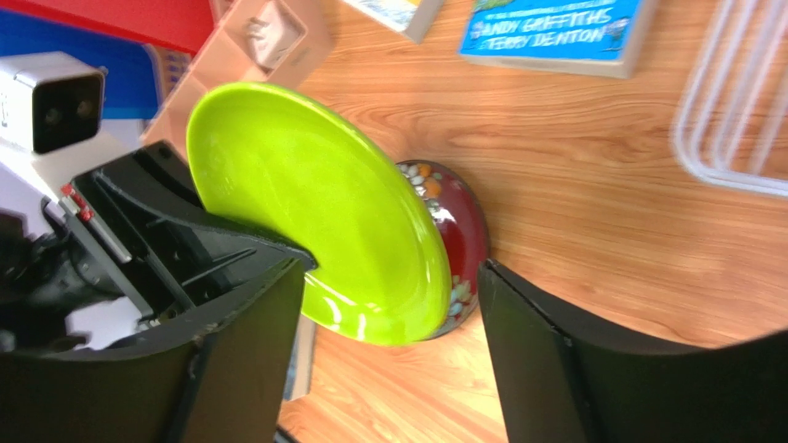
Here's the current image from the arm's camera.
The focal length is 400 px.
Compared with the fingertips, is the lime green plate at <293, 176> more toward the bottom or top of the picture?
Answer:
The lime green plate at <293, 176> is closer to the top edge than the fingertips.
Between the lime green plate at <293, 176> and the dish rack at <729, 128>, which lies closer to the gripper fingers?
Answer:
Comparing the lime green plate at <293, 176> with the dish rack at <729, 128>, the fingertips are nearer to the lime green plate.
